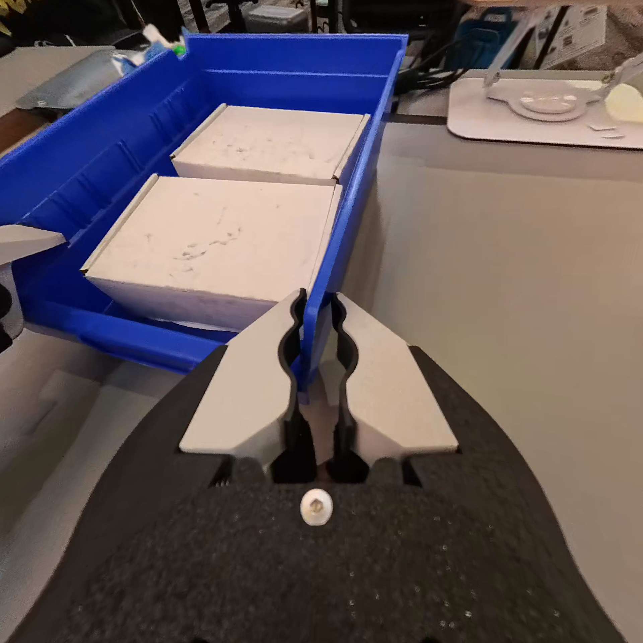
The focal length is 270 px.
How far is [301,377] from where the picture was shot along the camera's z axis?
5.18 inches

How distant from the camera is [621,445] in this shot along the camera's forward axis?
0.15 m

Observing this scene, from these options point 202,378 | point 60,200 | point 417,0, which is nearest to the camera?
point 202,378

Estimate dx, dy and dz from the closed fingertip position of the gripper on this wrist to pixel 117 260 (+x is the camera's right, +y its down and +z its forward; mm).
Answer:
(-134, -25, 26)

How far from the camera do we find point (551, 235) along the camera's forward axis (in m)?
0.24

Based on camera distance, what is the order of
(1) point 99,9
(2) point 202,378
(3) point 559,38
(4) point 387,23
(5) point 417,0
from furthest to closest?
(3) point 559,38
(4) point 387,23
(5) point 417,0
(1) point 99,9
(2) point 202,378

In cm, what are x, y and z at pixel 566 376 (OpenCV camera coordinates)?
(15.9, 3.6, 17.5)

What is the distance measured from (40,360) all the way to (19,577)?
13.6 centimetres

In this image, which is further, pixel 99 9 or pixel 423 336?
pixel 99 9

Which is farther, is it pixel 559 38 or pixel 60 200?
pixel 559 38

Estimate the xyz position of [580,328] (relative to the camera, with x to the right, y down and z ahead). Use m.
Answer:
(0.183, 0.005, 0.191)

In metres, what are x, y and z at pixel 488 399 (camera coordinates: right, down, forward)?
(0.106, 0.049, 0.171)

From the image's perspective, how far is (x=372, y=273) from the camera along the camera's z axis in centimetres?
23.0

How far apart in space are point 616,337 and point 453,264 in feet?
0.38

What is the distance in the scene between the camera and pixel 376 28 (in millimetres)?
1215

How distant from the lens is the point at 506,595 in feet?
0.13

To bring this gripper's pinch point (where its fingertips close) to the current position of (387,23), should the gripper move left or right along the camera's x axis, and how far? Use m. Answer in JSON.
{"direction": "right", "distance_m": 0.294}

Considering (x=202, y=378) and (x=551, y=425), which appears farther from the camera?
(x=551, y=425)

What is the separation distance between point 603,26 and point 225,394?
97.61 inches

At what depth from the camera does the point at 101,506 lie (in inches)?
2.10

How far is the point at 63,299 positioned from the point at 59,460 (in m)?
0.11

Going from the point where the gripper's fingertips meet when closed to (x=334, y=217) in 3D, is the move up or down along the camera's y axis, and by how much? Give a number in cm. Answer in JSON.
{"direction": "up", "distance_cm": 5.5}

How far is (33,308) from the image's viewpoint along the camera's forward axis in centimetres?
16.6

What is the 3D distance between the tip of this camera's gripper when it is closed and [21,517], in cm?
21.3

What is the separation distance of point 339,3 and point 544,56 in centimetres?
135.2

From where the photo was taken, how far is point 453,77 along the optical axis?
0.39 meters

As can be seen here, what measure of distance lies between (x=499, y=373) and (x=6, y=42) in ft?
3.45
